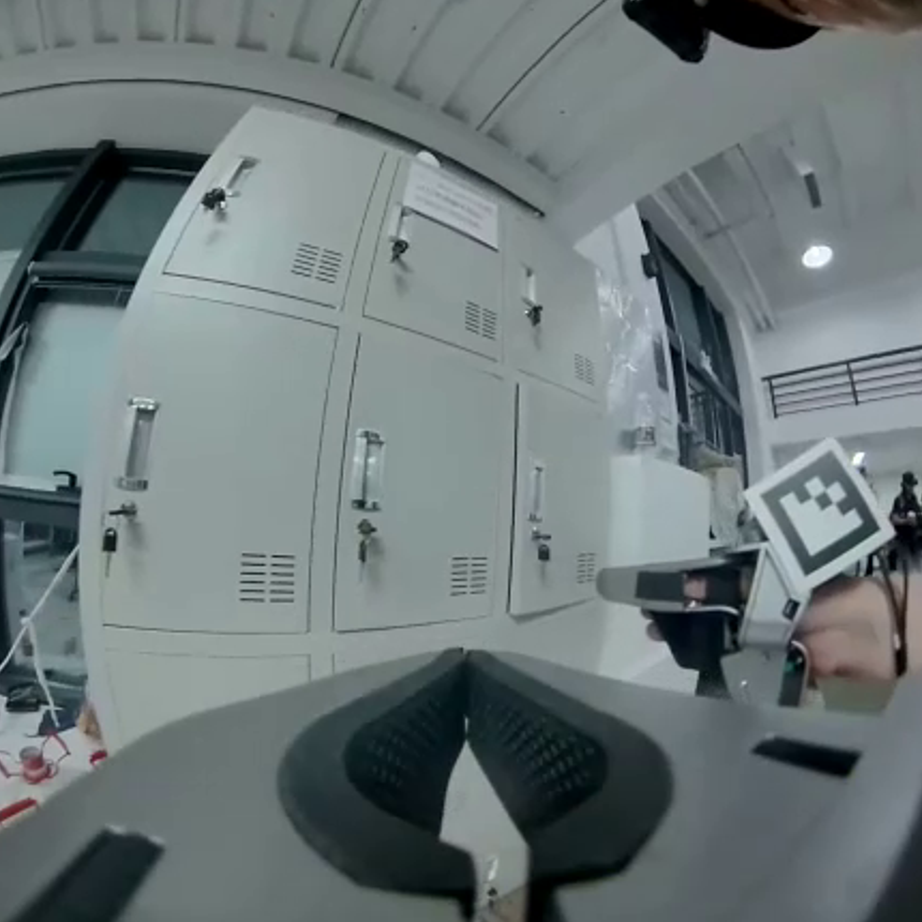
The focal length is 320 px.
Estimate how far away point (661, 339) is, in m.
1.929
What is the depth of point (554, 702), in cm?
7.2
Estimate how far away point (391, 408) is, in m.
0.454
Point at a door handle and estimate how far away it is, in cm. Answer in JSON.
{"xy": [367, 462], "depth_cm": 43.1}
